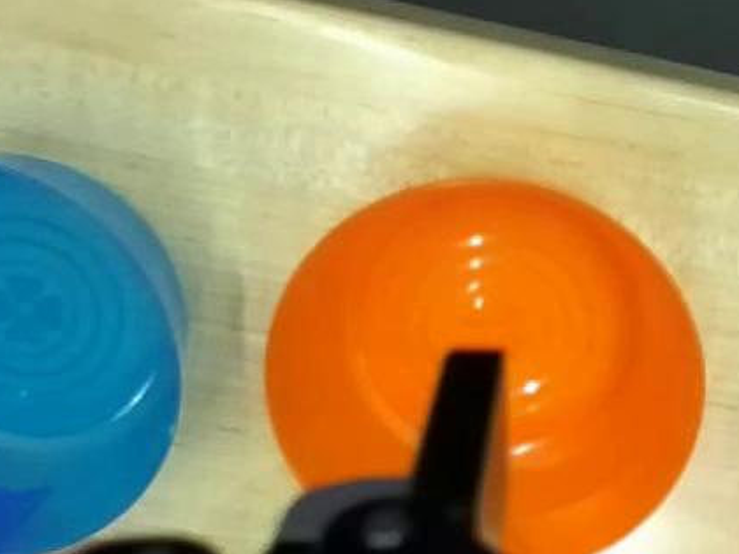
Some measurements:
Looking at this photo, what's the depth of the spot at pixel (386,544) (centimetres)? 11.3 cm from the camera.
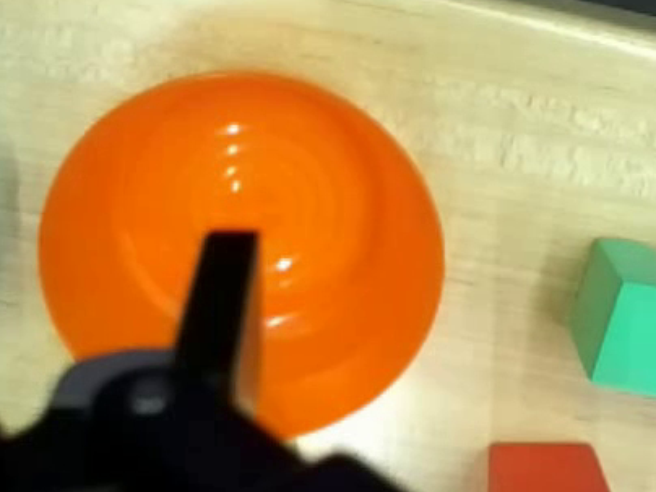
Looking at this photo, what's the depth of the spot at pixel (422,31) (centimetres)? 37.3 cm from the camera.
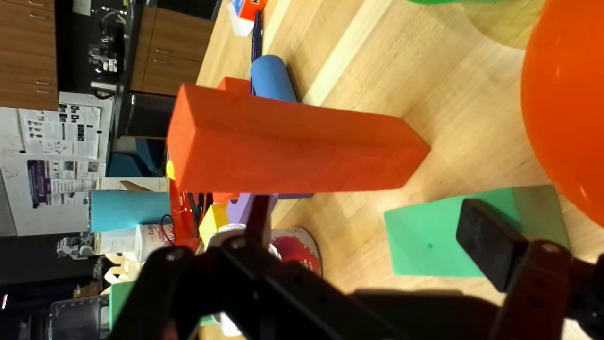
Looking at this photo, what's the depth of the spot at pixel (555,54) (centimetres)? 14.8 cm from the camera.
